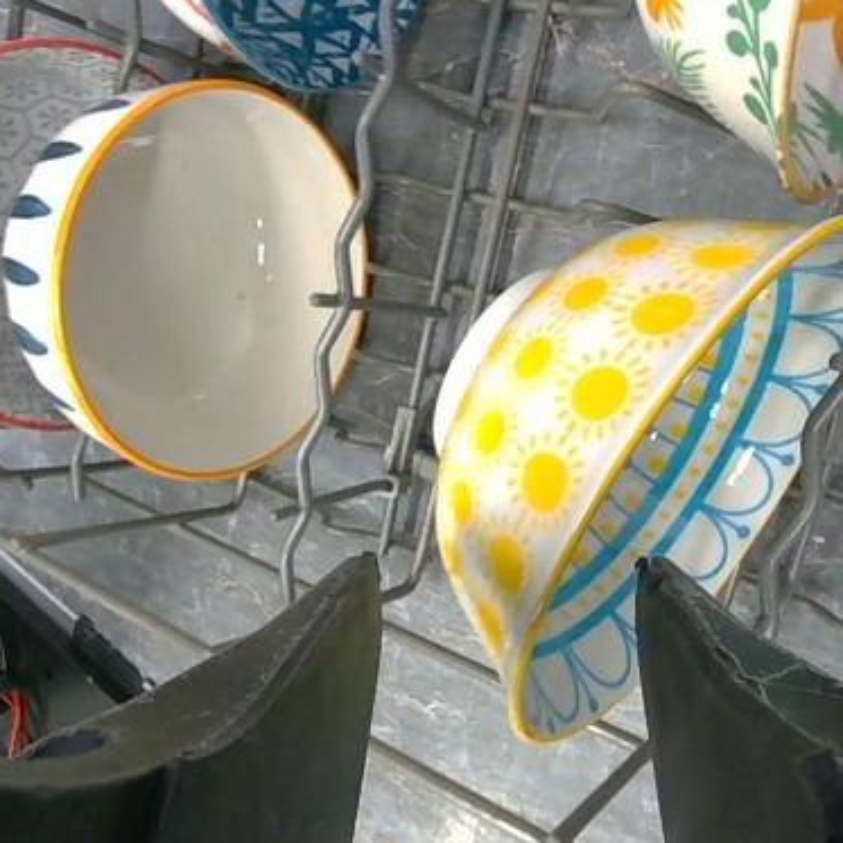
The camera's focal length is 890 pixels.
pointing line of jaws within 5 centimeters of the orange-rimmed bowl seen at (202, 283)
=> No
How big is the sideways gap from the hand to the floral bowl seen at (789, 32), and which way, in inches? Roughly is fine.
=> Right by 2 inches
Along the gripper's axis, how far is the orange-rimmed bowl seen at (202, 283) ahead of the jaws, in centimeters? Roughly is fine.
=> 14 centimeters
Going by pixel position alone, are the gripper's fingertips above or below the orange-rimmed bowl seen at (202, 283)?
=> Below
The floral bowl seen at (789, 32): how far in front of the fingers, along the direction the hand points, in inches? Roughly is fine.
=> 2 inches
